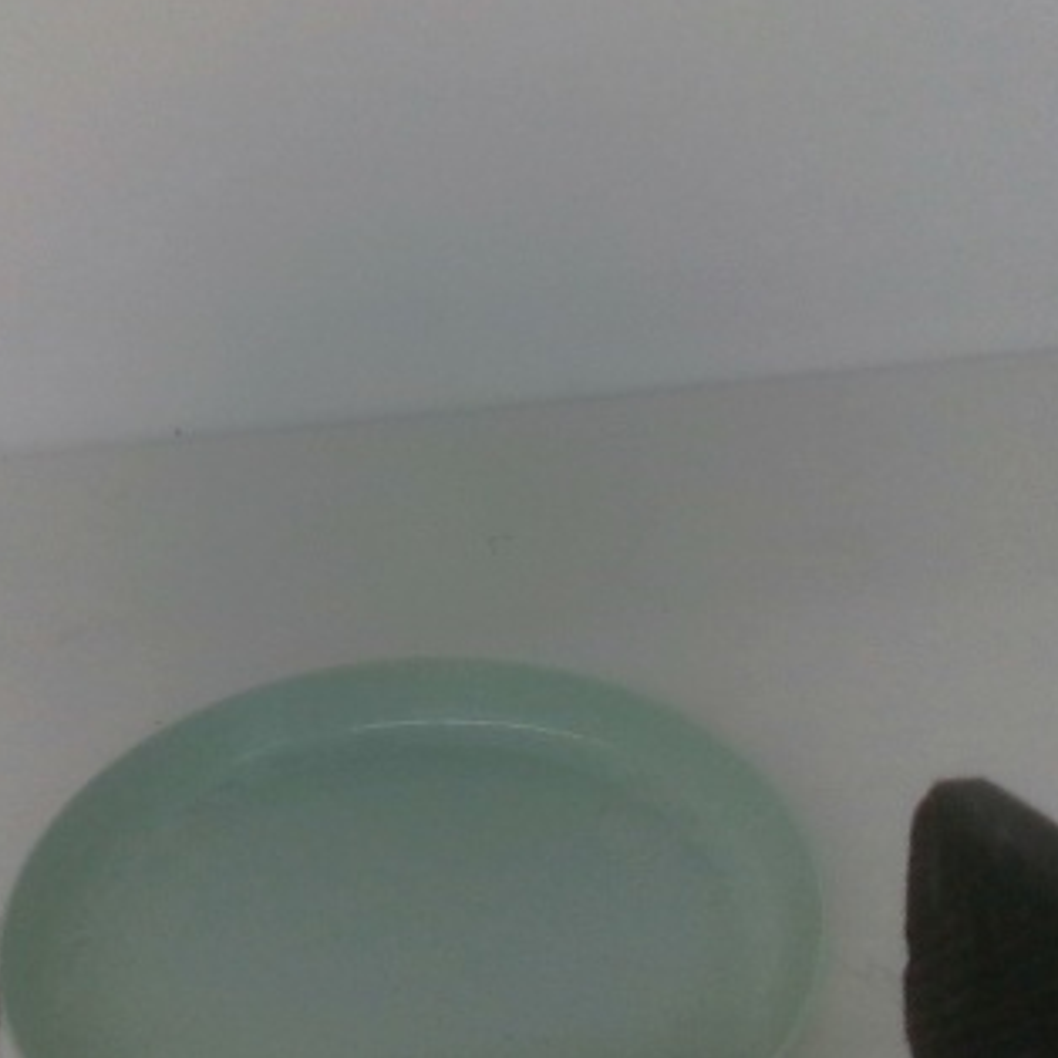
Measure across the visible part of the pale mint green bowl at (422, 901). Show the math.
Physical size ≈ 18.7 cm
Edges: (15, 892), (817, 892)
Apparent size = 817 - 15 = 802 px
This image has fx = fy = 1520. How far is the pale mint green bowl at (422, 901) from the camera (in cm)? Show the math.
Depth = focal length * physical size / apparent size = 1520 * 18.7 / 802 = 35.4 cm
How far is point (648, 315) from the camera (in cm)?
65.1
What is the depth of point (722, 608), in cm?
50.2
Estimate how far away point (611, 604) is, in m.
0.51
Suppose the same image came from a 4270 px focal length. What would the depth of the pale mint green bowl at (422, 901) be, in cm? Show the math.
Depth = focal length * physical size / apparent size = 4270 * 18.7 / 802 = 99.6 cm
